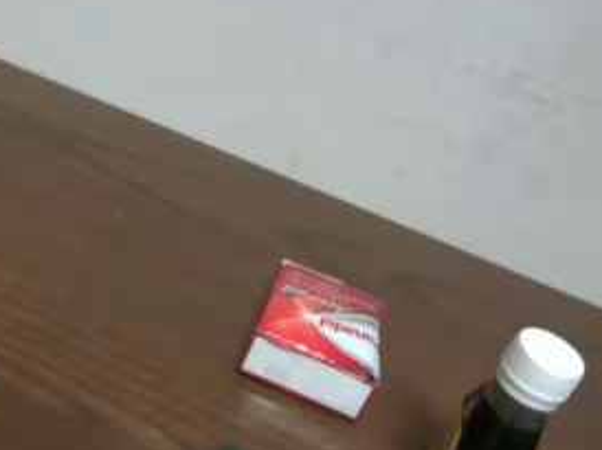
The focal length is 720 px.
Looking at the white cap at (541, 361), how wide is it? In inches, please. 1.1
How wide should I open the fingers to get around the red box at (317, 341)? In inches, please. 2.6
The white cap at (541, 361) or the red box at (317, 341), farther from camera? red box
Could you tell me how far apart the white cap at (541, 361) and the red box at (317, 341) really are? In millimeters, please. 124
